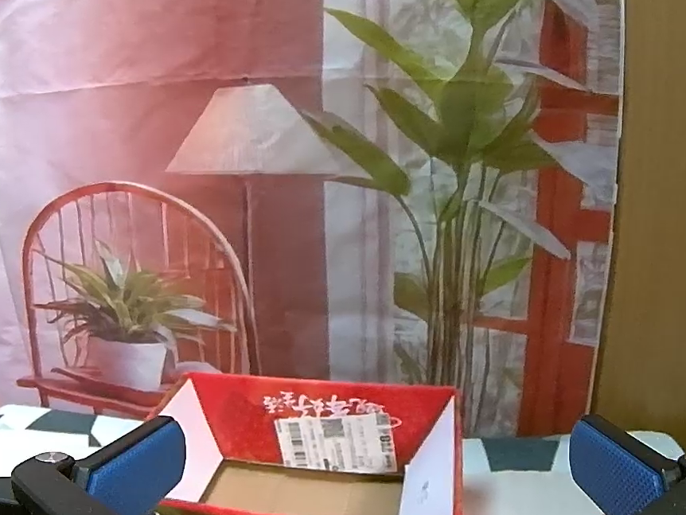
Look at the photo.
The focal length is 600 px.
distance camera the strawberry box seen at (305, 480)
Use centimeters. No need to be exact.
I'd estimate 66 centimeters.

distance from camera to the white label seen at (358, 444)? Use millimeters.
The white label seen at (358, 444) sits about 649 millimeters away.

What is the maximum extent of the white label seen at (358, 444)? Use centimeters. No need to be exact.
13 centimeters end to end.

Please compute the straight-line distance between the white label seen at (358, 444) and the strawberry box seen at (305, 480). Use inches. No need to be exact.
3 inches

